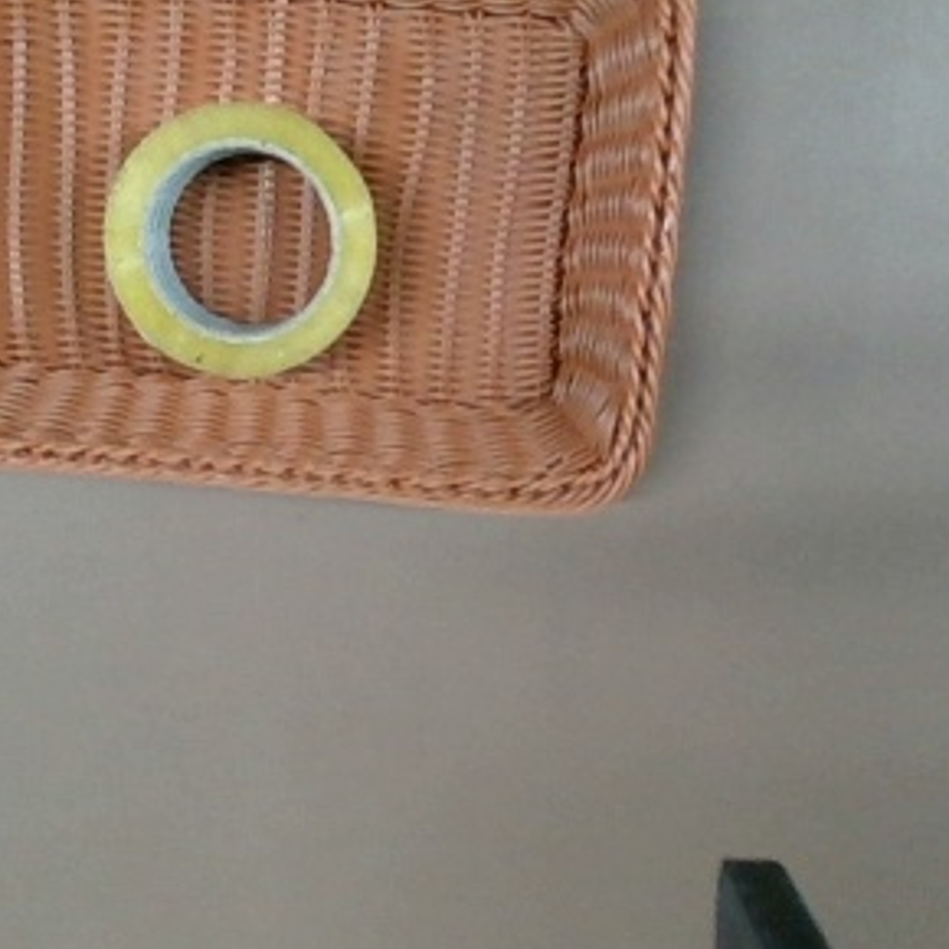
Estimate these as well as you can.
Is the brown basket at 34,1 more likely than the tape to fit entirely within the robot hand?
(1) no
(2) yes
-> (1) no
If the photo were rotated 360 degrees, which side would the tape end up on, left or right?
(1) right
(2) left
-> (2) left
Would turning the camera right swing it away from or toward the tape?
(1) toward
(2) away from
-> (2) away from
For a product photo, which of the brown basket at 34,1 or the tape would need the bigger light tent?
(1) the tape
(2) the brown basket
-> (2) the brown basket
